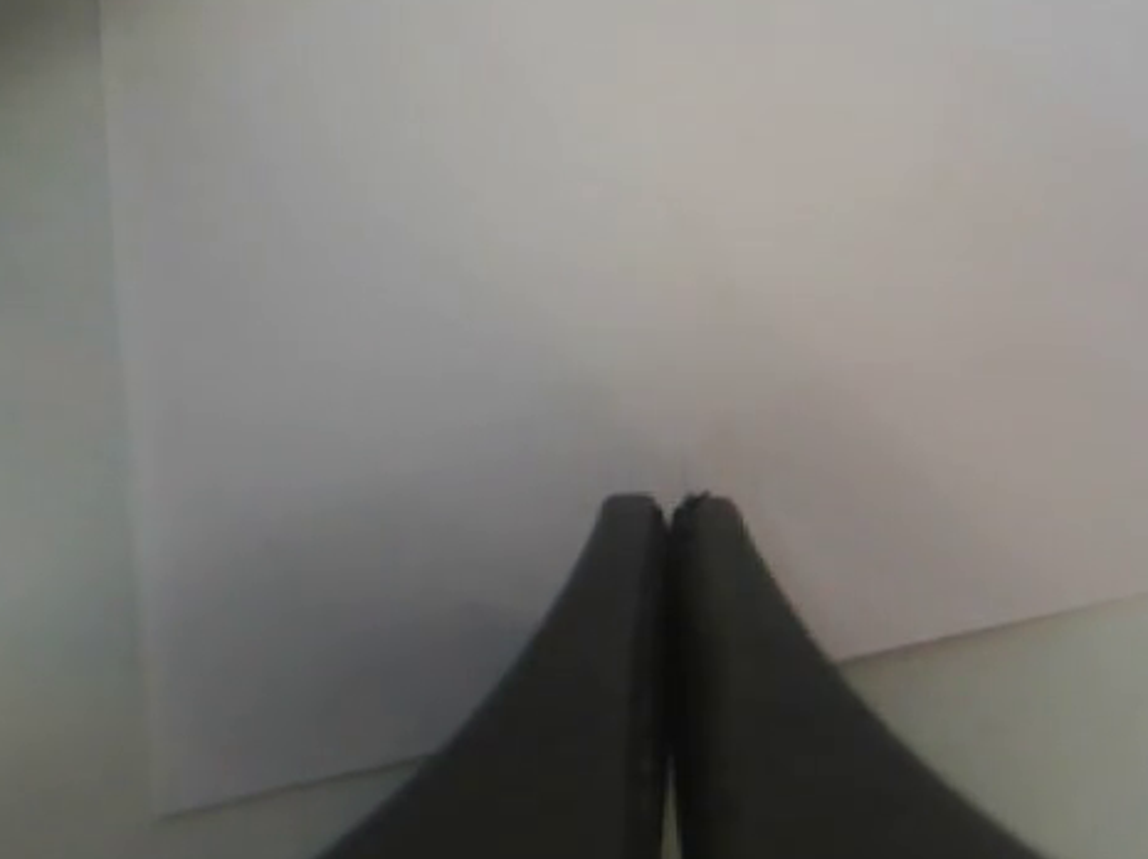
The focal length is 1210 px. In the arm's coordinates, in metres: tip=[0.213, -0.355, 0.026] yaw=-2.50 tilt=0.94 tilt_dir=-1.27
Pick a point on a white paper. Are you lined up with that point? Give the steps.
White paper: at (682, 174)
Spot straight below the gripper: (630, 610)
Error right in the picture ~ 0.006 m
Error up in the picture ~ 0.057 m
Picture right, in the arm's axes = (cos(yaw), sin(yaw)) = (cos(-2.50), sin(-2.50)) = (-0.801, -0.598)
Picture up, in the arm's axes = (-sin(yaw), cos(yaw)) = (0.598, -0.801)
Move = error right * picture right + error up * picture up = 0.006 * (-0.801, -0.598) + 0.057 * (0.598, -0.801) = (0.029, -0.049) m
Target = tip + move = (0.213, -0.355) + (0.029, -0.049) = (0.242, -0.404) m
Length of the move = sqrt(0.029**2 + (-0.049)**2) = 0.057 m
Lined up (within 0.02 m)? 0.057 >= 0.02, so no
